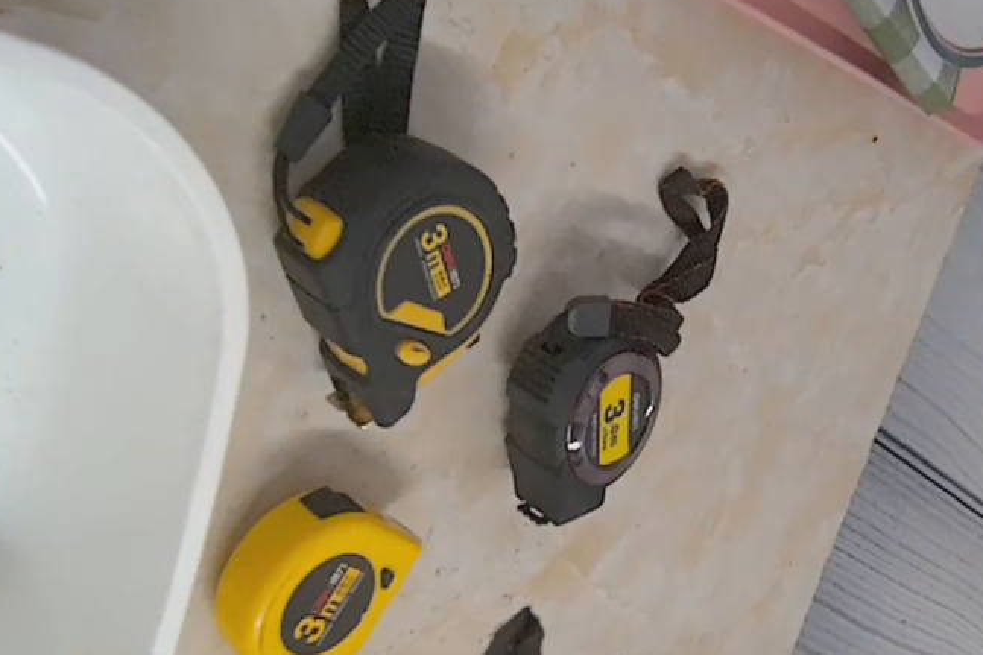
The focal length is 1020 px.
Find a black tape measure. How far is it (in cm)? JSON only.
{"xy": [391, 236], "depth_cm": 27.1}
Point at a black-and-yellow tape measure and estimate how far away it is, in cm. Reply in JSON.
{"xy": [319, 564], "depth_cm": 30.7}
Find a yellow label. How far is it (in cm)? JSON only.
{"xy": [614, 394], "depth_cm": 36.1}
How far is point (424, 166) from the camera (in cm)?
27.6
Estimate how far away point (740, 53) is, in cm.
39.0
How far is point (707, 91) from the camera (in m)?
0.387
